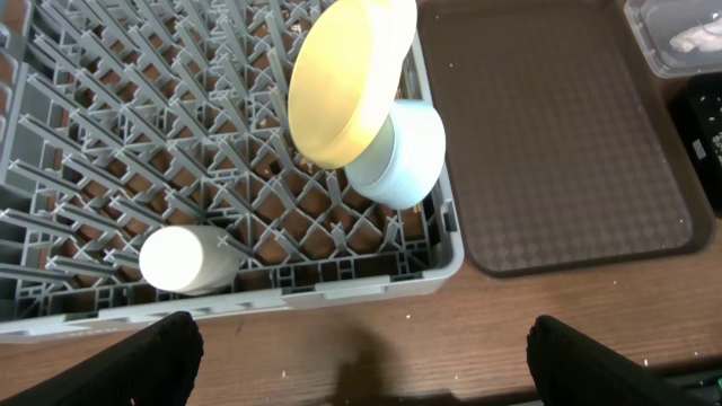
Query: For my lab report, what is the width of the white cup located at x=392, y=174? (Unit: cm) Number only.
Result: 7.0
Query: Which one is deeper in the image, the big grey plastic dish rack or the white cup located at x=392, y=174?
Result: big grey plastic dish rack
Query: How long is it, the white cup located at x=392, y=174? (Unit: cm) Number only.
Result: 10.3
